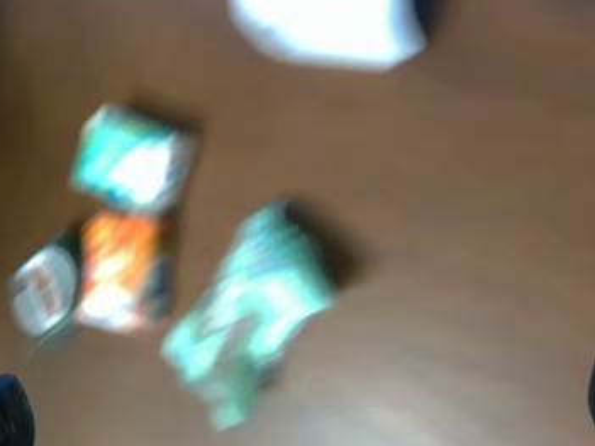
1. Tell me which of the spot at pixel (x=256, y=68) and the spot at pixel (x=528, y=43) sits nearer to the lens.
spot at pixel (x=528, y=43)
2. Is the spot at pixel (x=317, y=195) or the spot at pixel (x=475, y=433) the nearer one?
spot at pixel (x=475, y=433)
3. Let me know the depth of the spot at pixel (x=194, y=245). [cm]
37.0
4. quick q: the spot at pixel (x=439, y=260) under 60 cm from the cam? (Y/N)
Y
